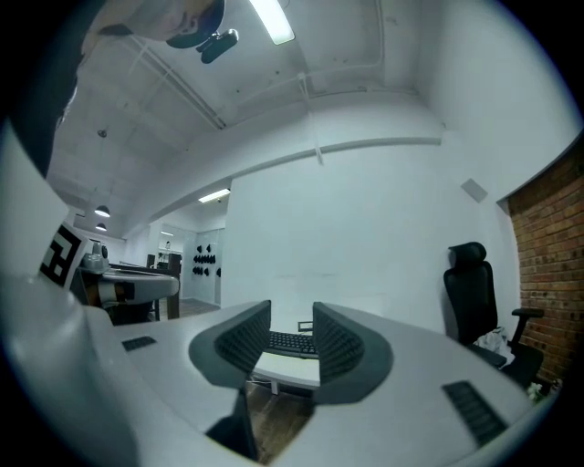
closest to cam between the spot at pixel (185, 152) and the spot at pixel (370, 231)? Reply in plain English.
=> From the camera's viewpoint, the closer of the spot at pixel (185, 152) and the spot at pixel (370, 231) is the spot at pixel (370, 231).
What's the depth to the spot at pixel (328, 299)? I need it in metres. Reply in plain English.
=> The distance from the camera to the spot at pixel (328, 299) comes out to 0.865 m.
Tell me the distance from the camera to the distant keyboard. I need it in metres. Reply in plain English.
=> Along the camera's viewing axis, the distant keyboard is 0.474 m out.
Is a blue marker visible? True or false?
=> False
